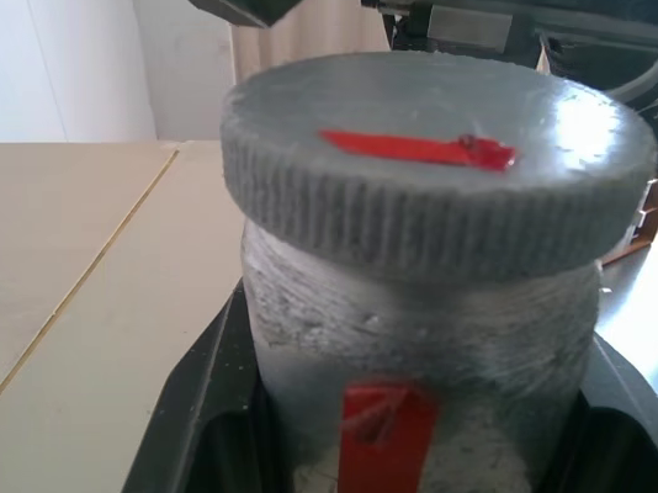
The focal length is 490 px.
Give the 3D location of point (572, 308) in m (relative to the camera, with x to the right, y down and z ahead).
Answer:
(0.028, 0.007, 0.055)

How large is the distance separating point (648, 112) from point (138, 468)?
279 mm

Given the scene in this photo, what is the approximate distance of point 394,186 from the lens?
0.050m

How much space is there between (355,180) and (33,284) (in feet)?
1.332

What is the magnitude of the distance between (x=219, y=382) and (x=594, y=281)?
0.048 meters

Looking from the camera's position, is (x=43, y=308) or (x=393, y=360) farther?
(x=43, y=308)

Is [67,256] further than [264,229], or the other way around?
[67,256]

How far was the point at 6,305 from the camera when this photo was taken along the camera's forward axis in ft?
1.173

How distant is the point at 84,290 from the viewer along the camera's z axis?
0.373m

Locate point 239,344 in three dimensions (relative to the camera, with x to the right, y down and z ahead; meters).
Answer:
(-0.012, 0.014, 0.068)

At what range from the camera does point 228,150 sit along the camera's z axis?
5.7 centimetres

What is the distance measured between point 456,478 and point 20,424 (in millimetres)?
284

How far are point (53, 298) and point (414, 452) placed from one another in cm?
37.4

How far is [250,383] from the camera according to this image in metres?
0.062

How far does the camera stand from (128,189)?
1.765 feet

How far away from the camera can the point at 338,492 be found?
0.062 meters

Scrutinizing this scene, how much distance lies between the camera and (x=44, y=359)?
308mm

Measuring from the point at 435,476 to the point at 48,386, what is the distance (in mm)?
296

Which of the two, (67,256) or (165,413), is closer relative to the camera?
(165,413)

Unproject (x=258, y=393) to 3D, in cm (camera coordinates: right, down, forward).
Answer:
(-0.9, 1.9, 6.2)

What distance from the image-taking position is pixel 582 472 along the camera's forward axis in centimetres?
6.3
